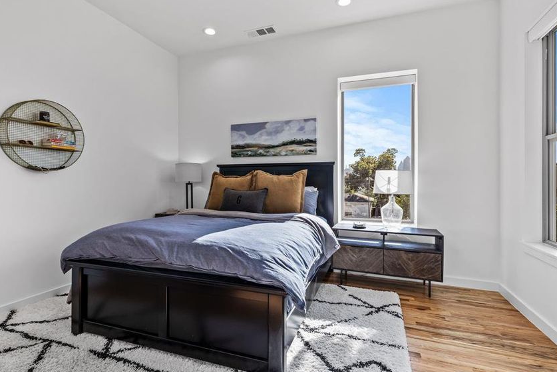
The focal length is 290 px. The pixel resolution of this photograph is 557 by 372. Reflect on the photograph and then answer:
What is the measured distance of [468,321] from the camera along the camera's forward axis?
2.30 meters

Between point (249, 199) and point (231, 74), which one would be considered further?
point (231, 74)

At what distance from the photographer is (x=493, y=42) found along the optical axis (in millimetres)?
2970

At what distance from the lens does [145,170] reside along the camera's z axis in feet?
12.4

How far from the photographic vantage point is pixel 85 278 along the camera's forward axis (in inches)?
77.3

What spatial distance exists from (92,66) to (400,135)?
3.49 meters

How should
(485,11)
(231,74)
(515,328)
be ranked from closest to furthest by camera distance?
(515,328)
(485,11)
(231,74)

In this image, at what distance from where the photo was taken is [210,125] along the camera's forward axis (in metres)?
4.17

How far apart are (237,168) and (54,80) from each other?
2.10 m

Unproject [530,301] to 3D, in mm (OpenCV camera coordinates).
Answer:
(1998, 911, 2371)

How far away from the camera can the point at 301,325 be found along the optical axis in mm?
2155

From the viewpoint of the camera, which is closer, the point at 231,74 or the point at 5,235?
the point at 5,235

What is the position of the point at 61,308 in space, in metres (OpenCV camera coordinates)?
(-1.82, 1.02, 2.44)

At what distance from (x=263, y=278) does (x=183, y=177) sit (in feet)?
9.10

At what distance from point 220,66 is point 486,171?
3.47 meters

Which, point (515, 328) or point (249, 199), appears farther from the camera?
point (249, 199)

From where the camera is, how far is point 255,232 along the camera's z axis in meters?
1.97

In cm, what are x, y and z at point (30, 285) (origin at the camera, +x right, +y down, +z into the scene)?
(-220, 88, 258)

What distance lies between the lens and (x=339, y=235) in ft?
11.5

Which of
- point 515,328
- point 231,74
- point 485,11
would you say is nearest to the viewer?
point 515,328

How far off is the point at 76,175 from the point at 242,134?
6.41 feet

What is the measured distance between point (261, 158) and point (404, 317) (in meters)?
2.43

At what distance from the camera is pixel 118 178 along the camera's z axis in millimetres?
3399
